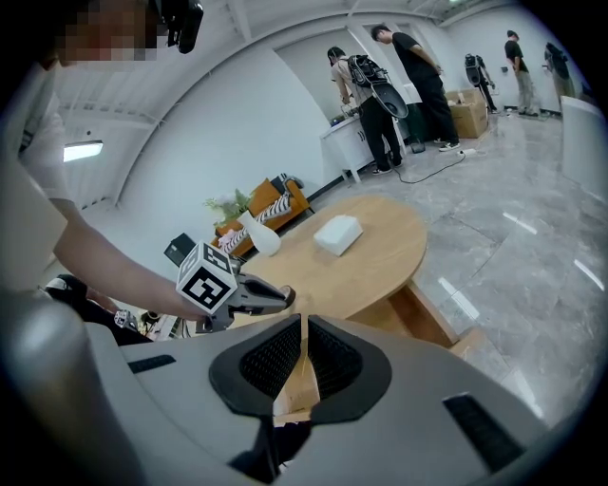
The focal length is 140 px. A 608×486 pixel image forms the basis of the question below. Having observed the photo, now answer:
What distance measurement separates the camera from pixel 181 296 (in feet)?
0.591

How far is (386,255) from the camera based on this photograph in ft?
0.919

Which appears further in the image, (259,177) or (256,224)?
(259,177)

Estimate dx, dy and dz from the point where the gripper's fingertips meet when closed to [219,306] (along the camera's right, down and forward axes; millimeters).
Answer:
(-121, 38, 79)

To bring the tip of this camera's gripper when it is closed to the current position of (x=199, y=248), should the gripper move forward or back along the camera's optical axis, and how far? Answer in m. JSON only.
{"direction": "forward", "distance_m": 0.082}

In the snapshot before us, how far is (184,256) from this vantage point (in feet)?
6.680

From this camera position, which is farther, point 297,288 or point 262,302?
point 297,288

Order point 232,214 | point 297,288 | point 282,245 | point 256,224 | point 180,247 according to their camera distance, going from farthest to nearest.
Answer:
point 180,247, point 282,245, point 256,224, point 232,214, point 297,288

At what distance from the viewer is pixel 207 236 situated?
2.335 m

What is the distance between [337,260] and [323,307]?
12.4cm

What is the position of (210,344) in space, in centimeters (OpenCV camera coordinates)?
(-5.8, 6.0, 6.7)

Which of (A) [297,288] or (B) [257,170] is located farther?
(B) [257,170]

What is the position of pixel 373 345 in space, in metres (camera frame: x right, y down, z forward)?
(0.037, 0.055, 0.065)

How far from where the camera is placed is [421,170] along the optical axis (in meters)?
1.183

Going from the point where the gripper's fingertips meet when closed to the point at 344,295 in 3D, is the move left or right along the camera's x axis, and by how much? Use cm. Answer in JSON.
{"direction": "right", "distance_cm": 8.4}

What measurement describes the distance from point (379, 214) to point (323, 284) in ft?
0.832

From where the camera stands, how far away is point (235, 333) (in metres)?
0.075

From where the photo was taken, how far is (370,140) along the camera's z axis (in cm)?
137.8

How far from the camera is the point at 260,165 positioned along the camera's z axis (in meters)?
1.958

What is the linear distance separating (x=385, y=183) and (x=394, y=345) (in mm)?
1737

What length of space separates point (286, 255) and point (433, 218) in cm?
95.2

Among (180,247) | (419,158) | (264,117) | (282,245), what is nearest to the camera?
(282,245)

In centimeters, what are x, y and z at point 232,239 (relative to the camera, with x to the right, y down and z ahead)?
(-103.7, -7.0, 189.2)

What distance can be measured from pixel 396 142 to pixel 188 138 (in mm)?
2933

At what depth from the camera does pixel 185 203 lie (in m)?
1.987

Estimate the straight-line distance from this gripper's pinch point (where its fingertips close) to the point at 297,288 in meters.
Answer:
0.269

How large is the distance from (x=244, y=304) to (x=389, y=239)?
1.061 feet
